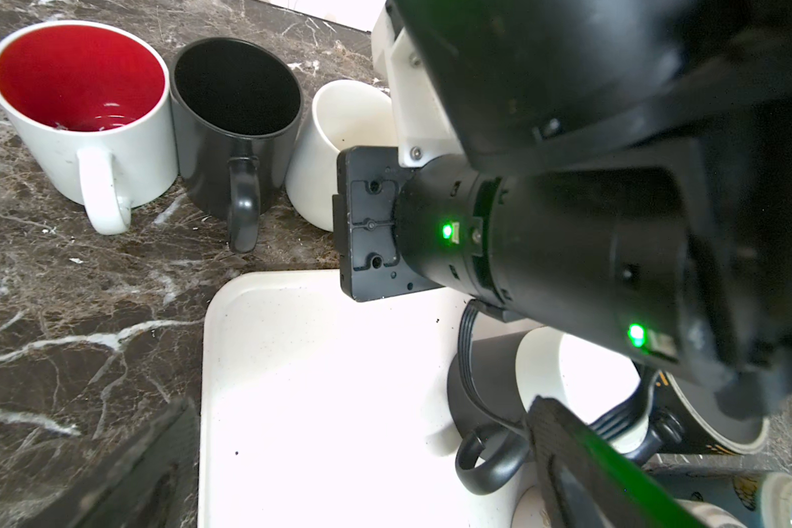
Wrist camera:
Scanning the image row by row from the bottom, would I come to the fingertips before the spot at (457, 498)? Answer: No
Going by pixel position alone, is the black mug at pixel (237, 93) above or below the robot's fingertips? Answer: Above
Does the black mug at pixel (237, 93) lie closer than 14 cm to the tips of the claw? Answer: No
